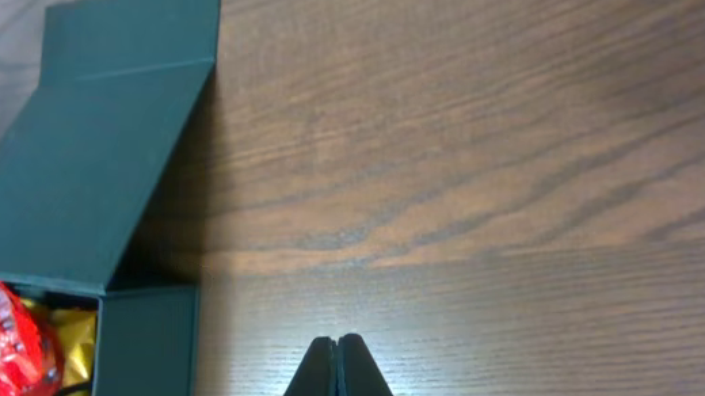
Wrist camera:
**Estimate the true distance between the container near (145, 365) and pixel (494, 52). (in centimetres) Number only.**
28.0

**How far is pixel (548, 99) from pixel (153, 269), in centimetres? Number only.**
28.8

**What's the camera's distance to pixel (216, 297), in centimetres? Number only.**
30.1

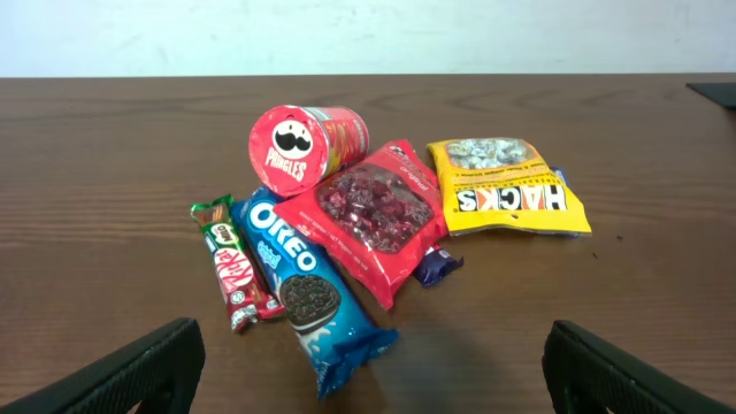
**Estimate the true distance between pixel (59, 278) and the red KitKat bar near (236, 276). (in centimetres) Number only.**
14.5

**How far is pixel (53, 314) from the blue Oreo pack near (301, 288), in centimetres? Number only.**
18.4

**What's the camera's distance to the red KitKat bar near (236, 276), in centimetres? Number only.**
26.2

